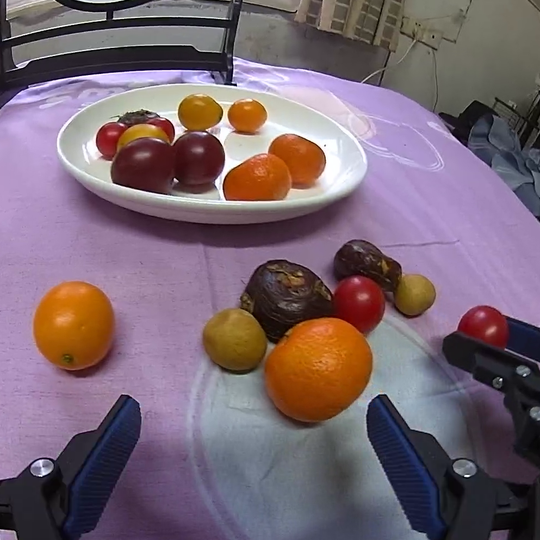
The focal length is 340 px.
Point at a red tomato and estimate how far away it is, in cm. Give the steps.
Position in the image: (359, 299)
Endpoints: (337, 287), (383, 316)
Apparent span = sqrt((383 - 337)^2 + (316 - 287)^2) = 54 px
Physical span: about 2.8 cm
Depth = focal length * physical span / apparent span = 340 * 2.8 / 54 = 17.6 cm
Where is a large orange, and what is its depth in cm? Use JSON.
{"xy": [262, 177], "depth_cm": 18.2}
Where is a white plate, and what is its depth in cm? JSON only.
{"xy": [153, 100], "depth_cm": 28.7}
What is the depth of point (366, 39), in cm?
69.7
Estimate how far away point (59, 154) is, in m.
0.18
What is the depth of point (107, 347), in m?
0.13
